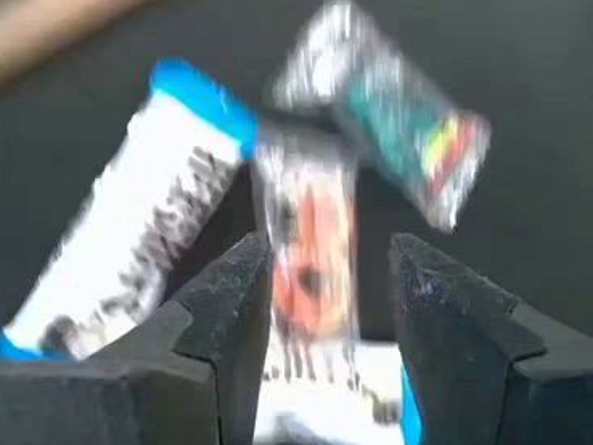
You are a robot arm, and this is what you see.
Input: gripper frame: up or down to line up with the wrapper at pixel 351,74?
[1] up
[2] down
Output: 1
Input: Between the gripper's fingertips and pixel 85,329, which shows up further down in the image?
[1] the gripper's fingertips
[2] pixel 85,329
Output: 2
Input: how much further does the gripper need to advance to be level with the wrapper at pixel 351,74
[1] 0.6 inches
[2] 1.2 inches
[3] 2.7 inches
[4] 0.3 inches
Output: 3
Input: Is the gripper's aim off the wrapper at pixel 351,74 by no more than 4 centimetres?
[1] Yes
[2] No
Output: 1
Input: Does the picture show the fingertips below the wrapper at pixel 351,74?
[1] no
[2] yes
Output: 2
